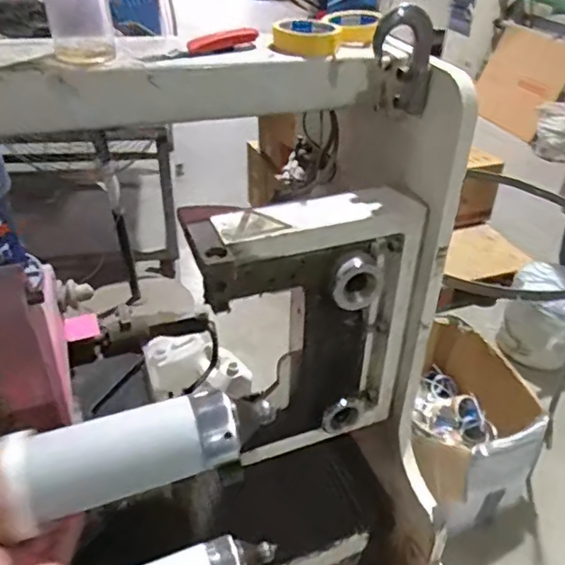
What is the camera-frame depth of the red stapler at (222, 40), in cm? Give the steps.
Edge pixels: (186, 48), (259, 35)
True size parallel to the image plane ≈ 9.6 cm
Size in pixels = √((259 − 186)² + (48 − 35)²) = 74 px
Focal length ≈ 550 px
Depth = focal length × true size ÷ size in pixels = 550 × 9.6 ÷ 74 = 71.4 cm
